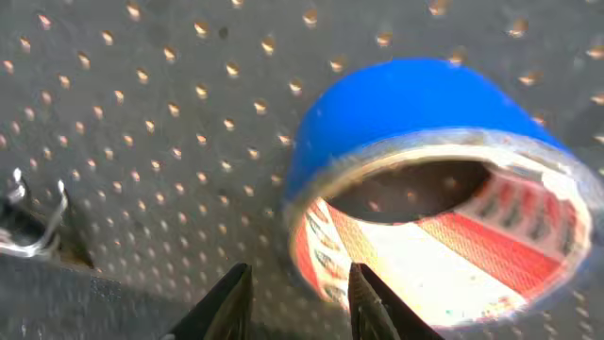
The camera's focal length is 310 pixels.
The pegboard at x=160, y=91: nearer than 6.3 centimetres to the end effector's fingertips?

No

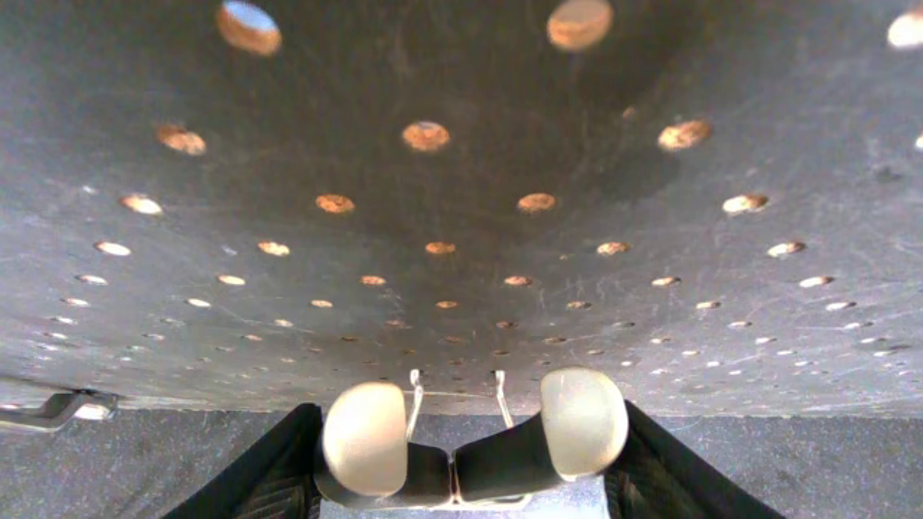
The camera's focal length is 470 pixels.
The pegboard at x=341, y=193: nearer than 4 centimetres to the end effector's fingertips?

No

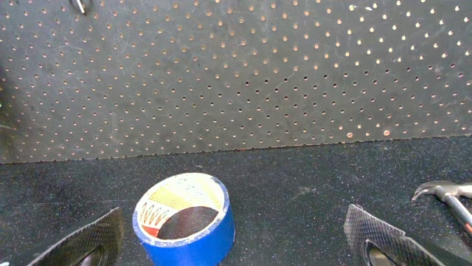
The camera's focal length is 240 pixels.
The blue tape roll at x=202, y=248: nearer than 20 centimetres to the end effector's fingertips?

Yes

